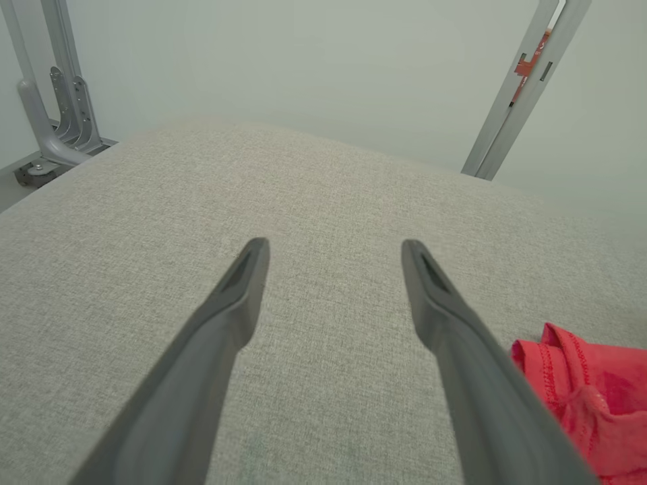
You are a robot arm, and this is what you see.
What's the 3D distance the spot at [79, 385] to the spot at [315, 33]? ~67.4 cm
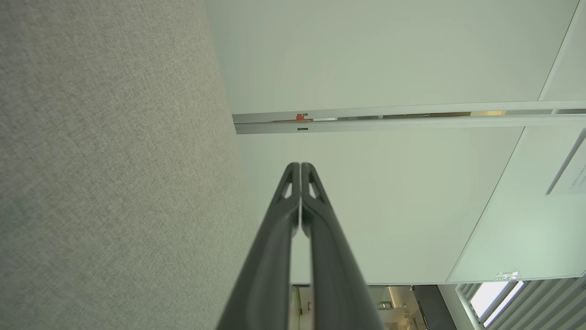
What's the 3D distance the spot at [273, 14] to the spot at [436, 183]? ~78.5 cm
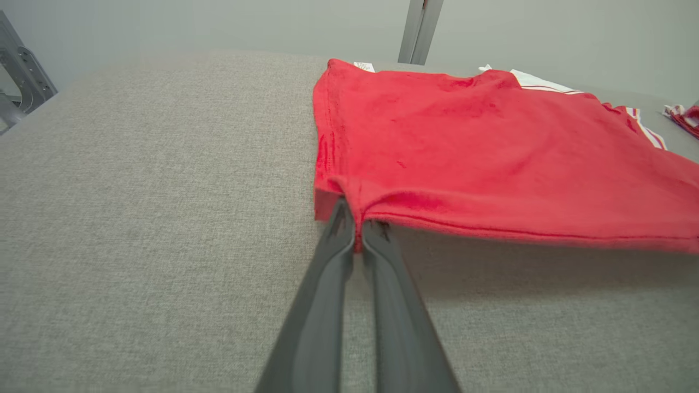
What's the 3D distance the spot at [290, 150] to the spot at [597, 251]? ~25.5 cm
